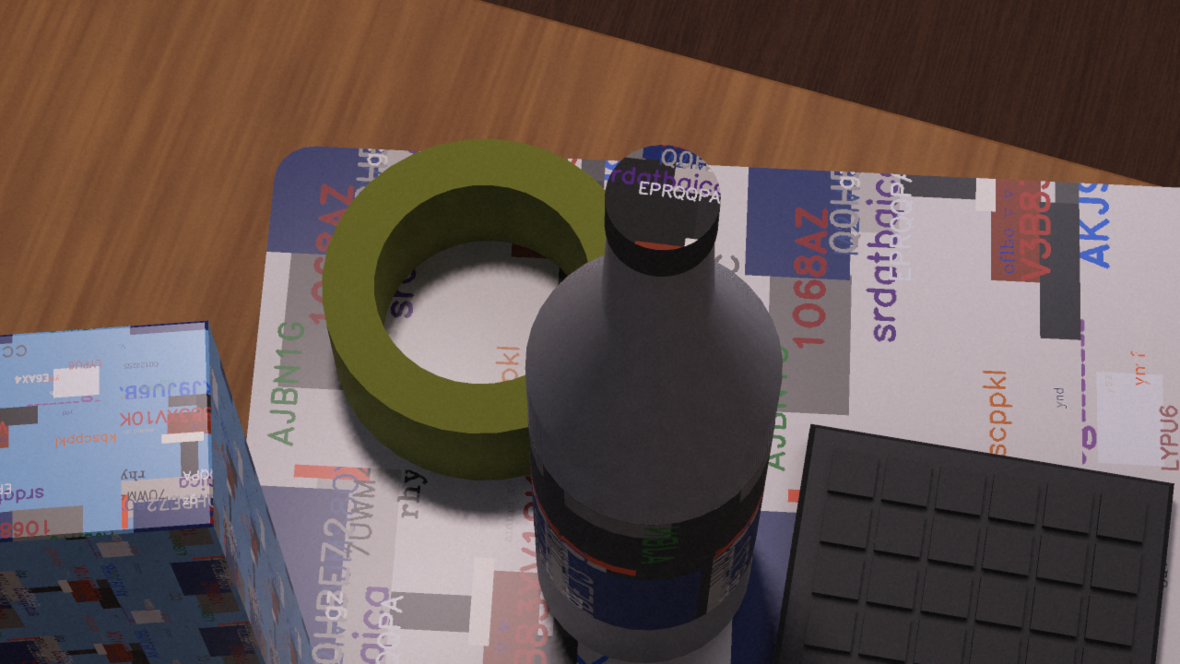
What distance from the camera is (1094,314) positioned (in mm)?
1058

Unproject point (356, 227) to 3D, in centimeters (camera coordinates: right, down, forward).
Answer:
(-8.3, -3.7, 101.9)

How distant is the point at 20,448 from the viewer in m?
0.723

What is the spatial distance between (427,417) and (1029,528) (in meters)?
0.215

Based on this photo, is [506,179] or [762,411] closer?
[762,411]

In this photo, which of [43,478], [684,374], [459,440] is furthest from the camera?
[459,440]

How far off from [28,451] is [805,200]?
424mm

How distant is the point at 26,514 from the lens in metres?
0.716

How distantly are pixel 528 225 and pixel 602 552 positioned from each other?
18.3cm

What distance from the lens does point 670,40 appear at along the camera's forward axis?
2166 millimetres

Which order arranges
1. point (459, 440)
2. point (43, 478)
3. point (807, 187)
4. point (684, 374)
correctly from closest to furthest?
point (43, 478) → point (684, 374) → point (459, 440) → point (807, 187)

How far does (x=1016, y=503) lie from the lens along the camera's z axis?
3.320 feet

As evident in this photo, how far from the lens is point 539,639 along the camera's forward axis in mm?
1011

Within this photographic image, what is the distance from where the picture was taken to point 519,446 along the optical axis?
1006 millimetres

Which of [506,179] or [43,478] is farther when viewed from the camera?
[506,179]

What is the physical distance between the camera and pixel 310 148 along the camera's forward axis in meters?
1.084

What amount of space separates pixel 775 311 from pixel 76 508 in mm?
397

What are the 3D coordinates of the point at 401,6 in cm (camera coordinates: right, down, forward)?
(-7.2, -12.5, 110.8)

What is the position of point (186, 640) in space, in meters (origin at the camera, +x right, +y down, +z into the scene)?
(-0.112, 0.086, 0.802)

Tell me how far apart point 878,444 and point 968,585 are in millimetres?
60

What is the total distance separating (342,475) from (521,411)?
3.20 inches

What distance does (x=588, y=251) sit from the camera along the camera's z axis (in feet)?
3.330
